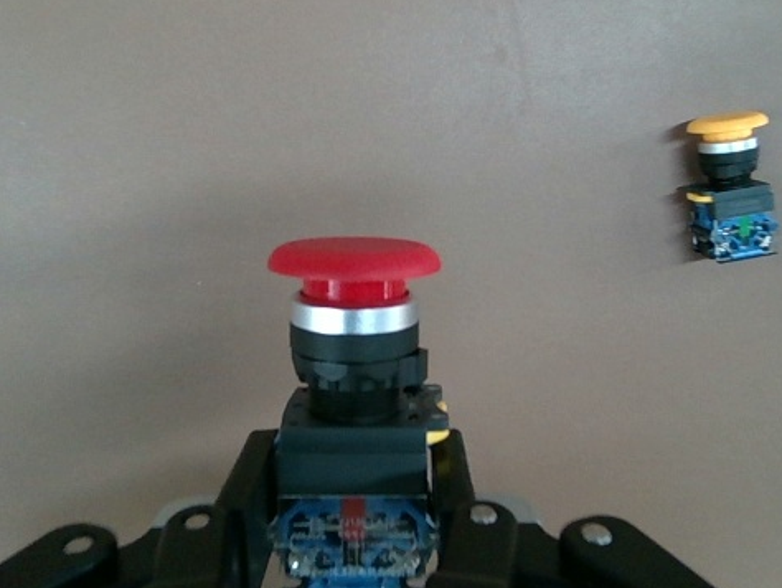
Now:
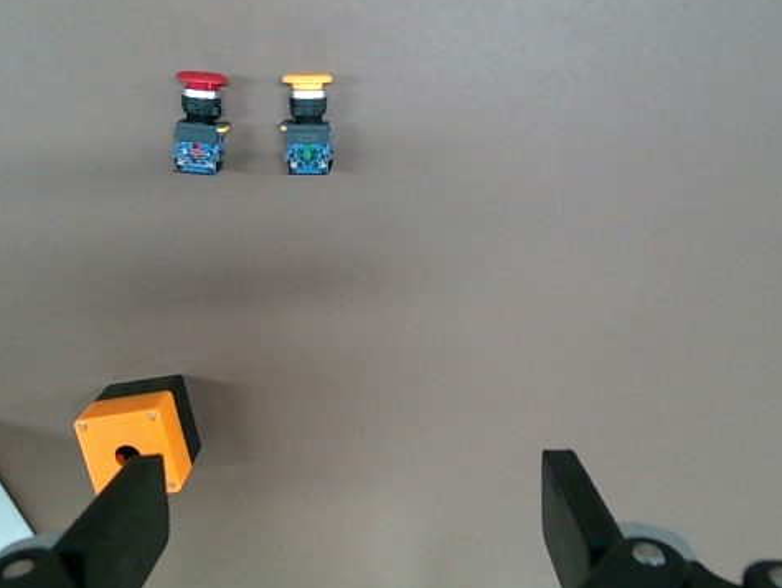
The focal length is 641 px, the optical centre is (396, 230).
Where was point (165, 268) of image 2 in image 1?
[527, 426]
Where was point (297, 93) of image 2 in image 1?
[721, 147]
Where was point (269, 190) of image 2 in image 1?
[664, 291]
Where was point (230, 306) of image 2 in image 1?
[621, 462]
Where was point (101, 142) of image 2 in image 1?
hidden
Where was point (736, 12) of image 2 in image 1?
out of view
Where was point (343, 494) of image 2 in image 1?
out of view
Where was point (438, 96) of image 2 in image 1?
out of view
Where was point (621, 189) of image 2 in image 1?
out of view
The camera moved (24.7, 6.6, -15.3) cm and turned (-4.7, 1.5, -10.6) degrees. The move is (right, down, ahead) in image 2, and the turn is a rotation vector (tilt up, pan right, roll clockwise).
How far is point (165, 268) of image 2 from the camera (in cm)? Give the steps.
Same point in image 1: (527, 426)
Lens distortion: small
With the camera's turn undone = (527, 426) rotated by (4.7, -1.5, 10.6) degrees = (475, 388)
Shift in x = 475 − 165 = 310 px
Pixels from centre = 475 − 396 = 79 px
Depth = (focal length × move right − pixels from centre × move ahead) / shift = (641 × 24.7 − 79 × (-15.3)) / 310 = (15832.7 − (-1208.7)) / 310 = 17041.4 / 310 = 55.0 cm
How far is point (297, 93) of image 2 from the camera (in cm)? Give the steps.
Same point in image 1: (721, 147)
Lens distortion: small
With the camera's turn undone = (721, 147) rotated by (4.7, -1.5, 10.6) degrees = (718, 155)
Shift in x = 718 − 297 = 421 px
Pixels from centre = 718 − 396 = 322 px
Depth = (focal length × move right − pixels from centre × move ahead) / shift = (641 × 24.7 − 322 × (-15.3)) / 421 = (15832.7 − (-4926.6)) / 421 = 20759.3 / 421 = 49.3 cm
